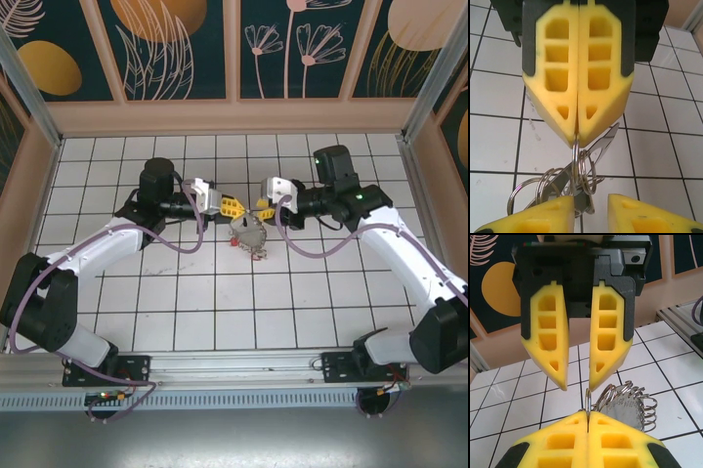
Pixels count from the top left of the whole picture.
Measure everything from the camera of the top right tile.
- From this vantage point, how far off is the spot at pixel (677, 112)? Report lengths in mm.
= 511
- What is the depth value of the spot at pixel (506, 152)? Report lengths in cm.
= 35.2
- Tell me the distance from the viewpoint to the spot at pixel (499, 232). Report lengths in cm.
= 6.2
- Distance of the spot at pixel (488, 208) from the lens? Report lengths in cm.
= 30.0
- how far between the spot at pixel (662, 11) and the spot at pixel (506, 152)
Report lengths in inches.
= 11.9
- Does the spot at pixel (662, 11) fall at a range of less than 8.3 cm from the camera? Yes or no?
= No
